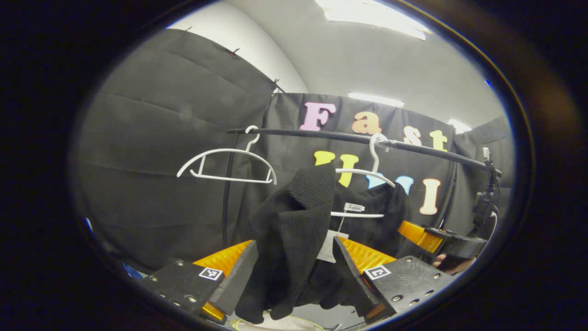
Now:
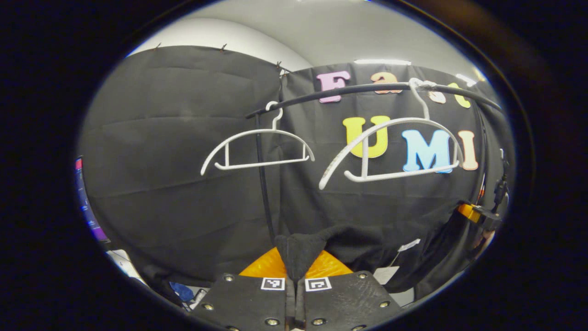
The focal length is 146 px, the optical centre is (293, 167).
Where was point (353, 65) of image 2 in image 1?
[344, 99]
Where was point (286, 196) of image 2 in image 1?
[244, 209]
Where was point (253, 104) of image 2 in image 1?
[238, 116]
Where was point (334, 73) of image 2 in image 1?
[322, 104]
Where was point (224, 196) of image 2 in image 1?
[188, 196]
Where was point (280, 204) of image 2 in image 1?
[237, 215]
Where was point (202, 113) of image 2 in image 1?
[191, 113]
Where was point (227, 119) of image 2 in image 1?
[210, 124]
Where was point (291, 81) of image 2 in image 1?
[281, 102]
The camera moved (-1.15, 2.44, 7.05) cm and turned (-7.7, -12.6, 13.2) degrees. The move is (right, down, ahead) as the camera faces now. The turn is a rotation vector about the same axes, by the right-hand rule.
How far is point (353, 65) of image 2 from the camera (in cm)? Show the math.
Same point in image 1: (344, 99)
Lens distortion: too large to triangulate
Depth by eye ≈ 89.0 cm
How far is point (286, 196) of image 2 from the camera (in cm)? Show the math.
Same point in image 1: (244, 209)
Lens distortion: too large to triangulate
Depth by eye ≈ 116.9 cm
